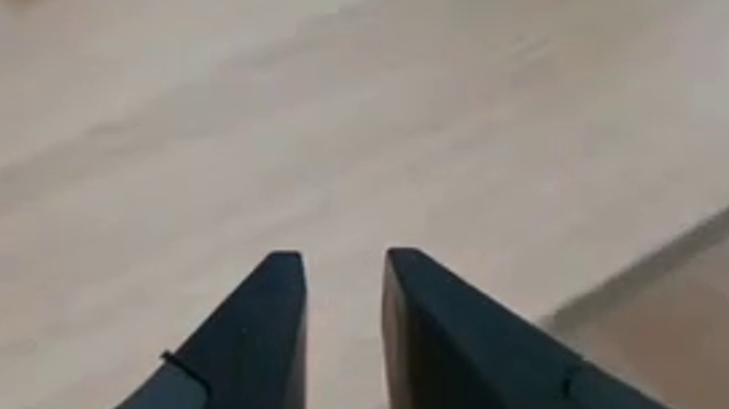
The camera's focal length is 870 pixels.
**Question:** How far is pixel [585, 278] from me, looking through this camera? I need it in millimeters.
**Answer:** It's 187mm away.

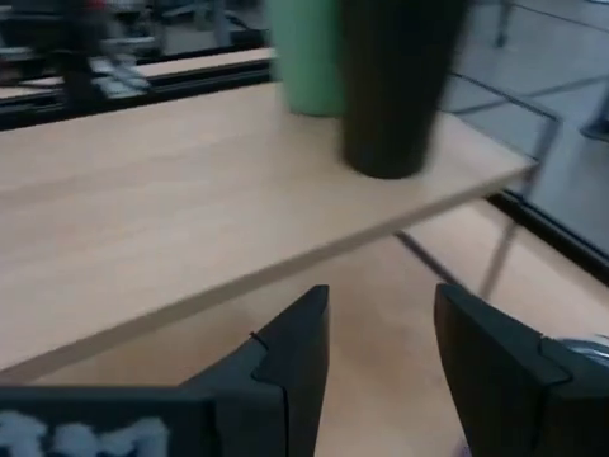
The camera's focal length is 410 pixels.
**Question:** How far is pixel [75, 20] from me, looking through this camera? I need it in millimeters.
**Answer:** It's 546mm away.

